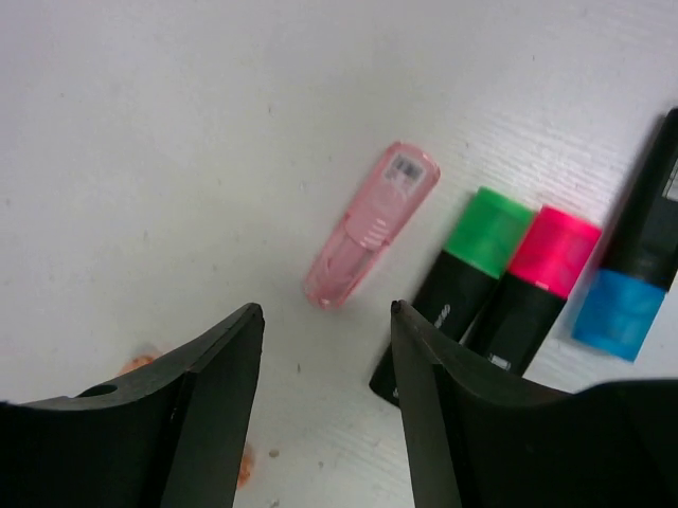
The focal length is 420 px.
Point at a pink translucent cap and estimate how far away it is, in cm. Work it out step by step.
Location: (371, 224)
Edge pixels: (310, 300), (422, 151)
Span in pixels = sqrt((422 - 310)^2 + (300 - 151)^2) = 186 px
True span: about 8.6 cm
Depth = focal length * true span / span in pixels = 420 * 8.6 / 186 = 19.4 cm
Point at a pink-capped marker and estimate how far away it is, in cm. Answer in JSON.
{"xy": [542, 277], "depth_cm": 16.8}
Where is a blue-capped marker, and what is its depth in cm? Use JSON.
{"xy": [635, 270], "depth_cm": 16.4}
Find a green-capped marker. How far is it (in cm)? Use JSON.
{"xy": [471, 270], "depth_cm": 17.4}
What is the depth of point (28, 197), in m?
0.23
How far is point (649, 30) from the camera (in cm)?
17.4
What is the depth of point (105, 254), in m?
0.22
